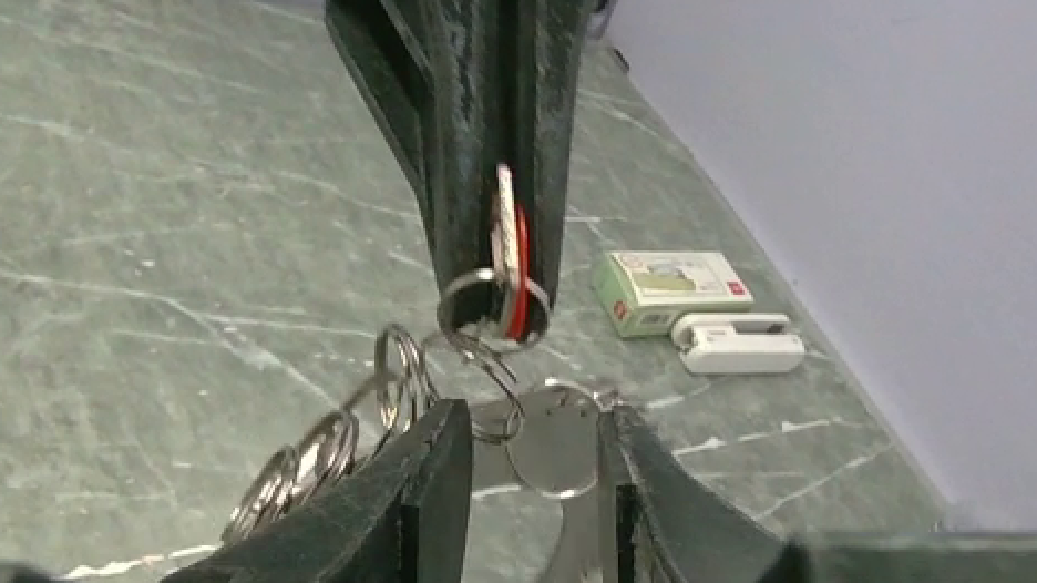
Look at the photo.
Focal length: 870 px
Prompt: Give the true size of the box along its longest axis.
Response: 12.0cm

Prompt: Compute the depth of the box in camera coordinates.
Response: 62.2cm

